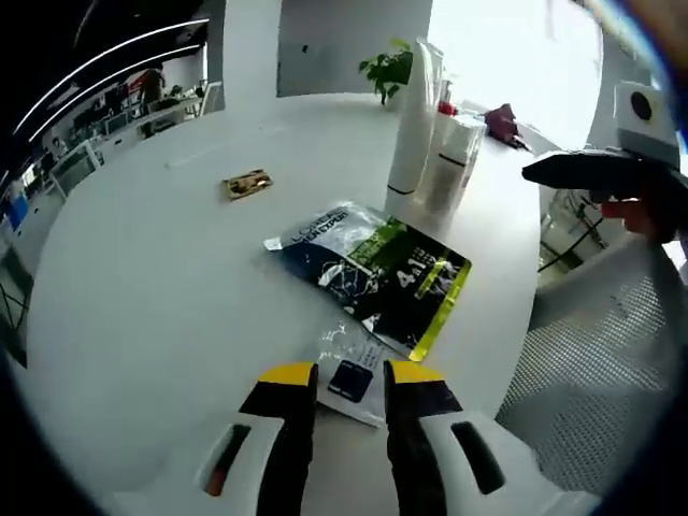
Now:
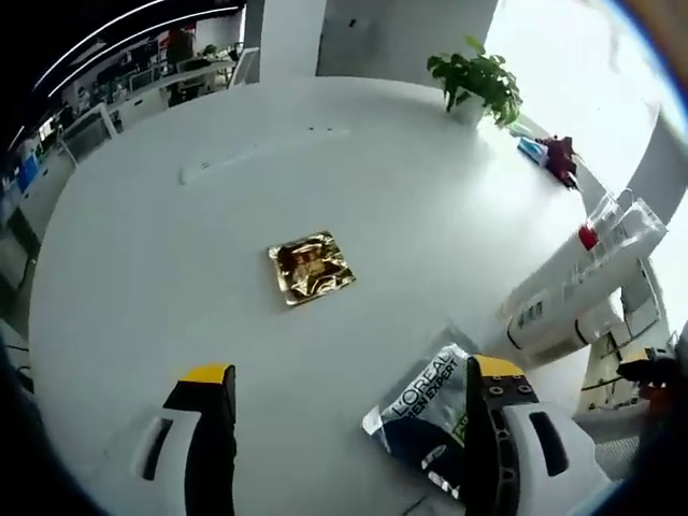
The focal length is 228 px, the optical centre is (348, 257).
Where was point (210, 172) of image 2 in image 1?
[189, 158]
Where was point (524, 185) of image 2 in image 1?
hidden
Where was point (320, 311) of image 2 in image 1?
[250, 197]
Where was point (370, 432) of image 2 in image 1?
[270, 249]
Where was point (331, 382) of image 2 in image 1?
[249, 227]
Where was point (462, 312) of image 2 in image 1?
[357, 192]
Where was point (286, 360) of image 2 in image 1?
[223, 221]
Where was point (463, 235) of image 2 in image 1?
[367, 161]
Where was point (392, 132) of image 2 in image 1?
[325, 122]
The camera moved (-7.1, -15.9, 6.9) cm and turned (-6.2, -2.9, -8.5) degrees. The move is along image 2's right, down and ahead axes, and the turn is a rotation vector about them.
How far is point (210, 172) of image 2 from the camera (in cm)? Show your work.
In image 1: (189, 158)
Lens distortion: too large to triangulate
Depth by eye ≈ 26.6 cm
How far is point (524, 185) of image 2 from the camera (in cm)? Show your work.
In image 1: hidden, so can't triangulate
Depth by eye ≈ 42.5 cm
